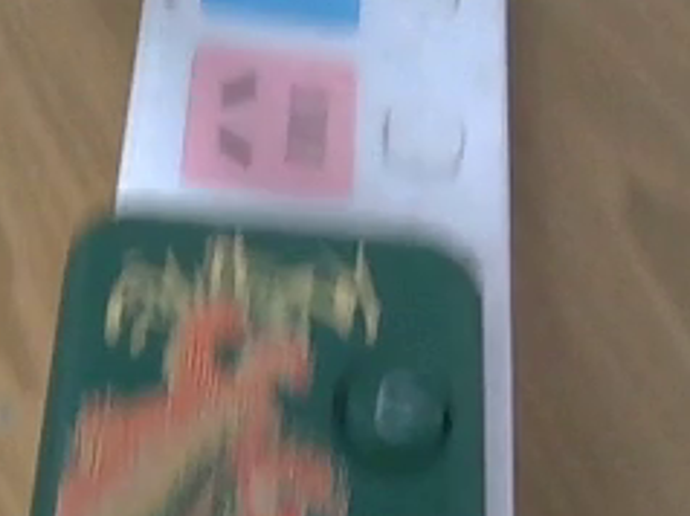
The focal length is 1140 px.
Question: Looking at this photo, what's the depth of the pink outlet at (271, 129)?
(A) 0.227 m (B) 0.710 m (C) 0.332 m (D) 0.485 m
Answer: A

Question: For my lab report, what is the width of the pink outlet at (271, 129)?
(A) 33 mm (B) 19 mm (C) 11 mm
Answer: A

